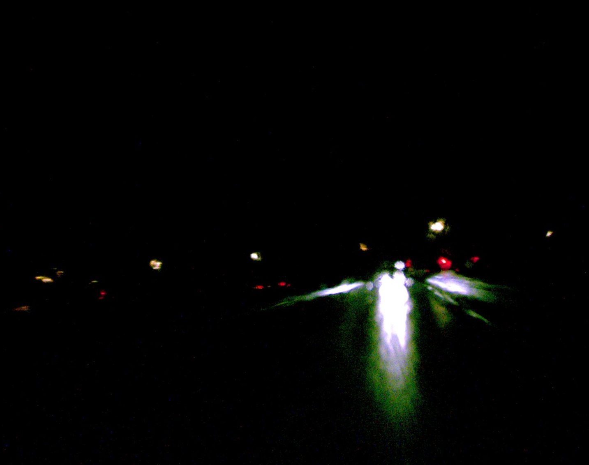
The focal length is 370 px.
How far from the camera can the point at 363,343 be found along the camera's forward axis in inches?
343

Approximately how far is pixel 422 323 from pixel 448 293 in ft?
38.6

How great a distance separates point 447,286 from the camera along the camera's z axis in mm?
21998

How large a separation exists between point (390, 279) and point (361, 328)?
1451 inches

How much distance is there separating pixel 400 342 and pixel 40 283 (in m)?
65.2

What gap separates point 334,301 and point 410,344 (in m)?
13.9

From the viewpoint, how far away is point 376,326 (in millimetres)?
11200

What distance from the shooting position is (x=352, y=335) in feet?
32.1

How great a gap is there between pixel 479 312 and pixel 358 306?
278 inches

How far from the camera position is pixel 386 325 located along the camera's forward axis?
38.2 feet

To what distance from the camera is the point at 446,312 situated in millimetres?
14113

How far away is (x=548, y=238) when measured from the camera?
7325 cm

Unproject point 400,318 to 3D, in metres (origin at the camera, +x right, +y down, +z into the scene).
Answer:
(3.89, 3.04, 12.72)

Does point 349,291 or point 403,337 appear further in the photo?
point 349,291

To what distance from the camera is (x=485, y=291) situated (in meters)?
11.7

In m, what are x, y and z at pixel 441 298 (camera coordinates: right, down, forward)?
(8.97, 3.86, 21.24)

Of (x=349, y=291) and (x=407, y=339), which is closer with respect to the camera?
(x=407, y=339)

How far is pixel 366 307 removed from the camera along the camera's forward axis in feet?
57.2

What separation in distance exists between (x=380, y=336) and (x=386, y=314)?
5023 mm

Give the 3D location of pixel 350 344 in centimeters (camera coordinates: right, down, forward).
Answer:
(143, 269, 870)
